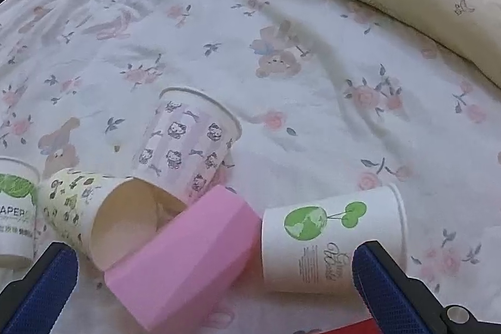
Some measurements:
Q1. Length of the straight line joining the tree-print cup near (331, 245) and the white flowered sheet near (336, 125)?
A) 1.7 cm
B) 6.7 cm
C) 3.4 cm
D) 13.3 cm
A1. D)

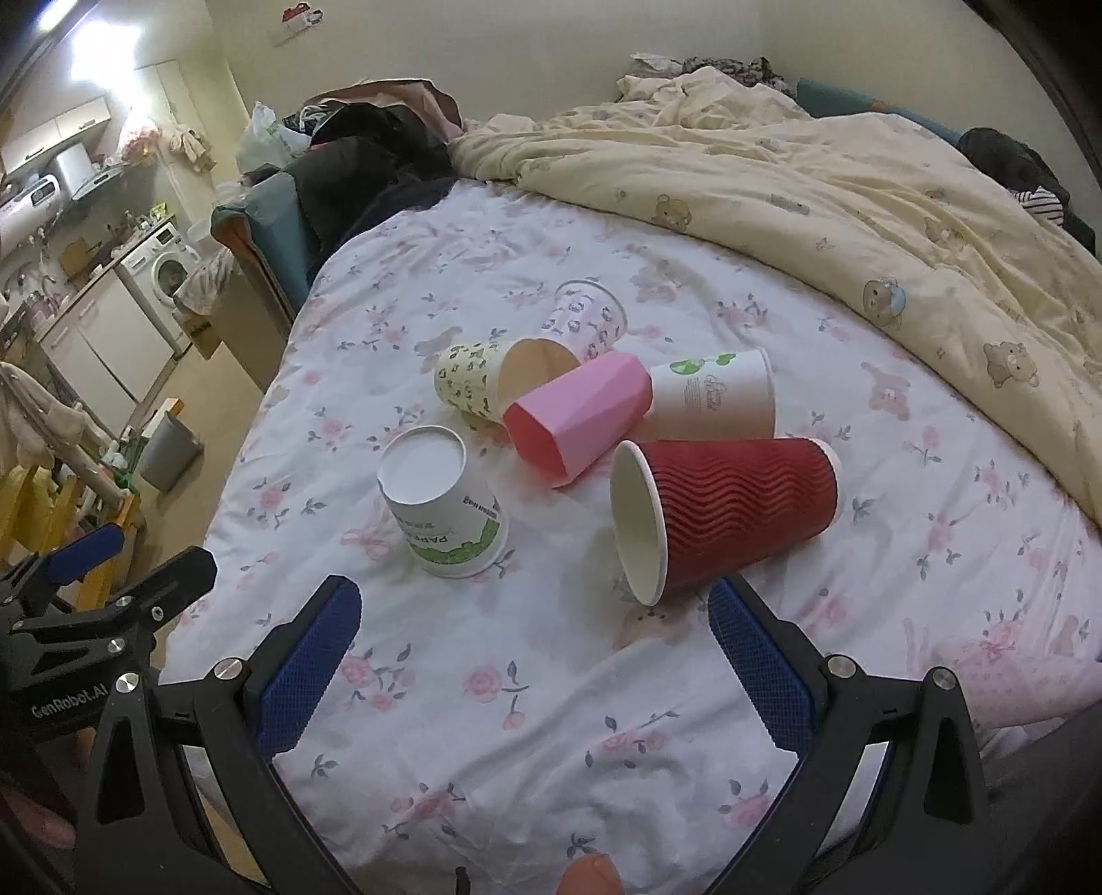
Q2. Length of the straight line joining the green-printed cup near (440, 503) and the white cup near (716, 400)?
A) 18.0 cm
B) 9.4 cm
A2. A)

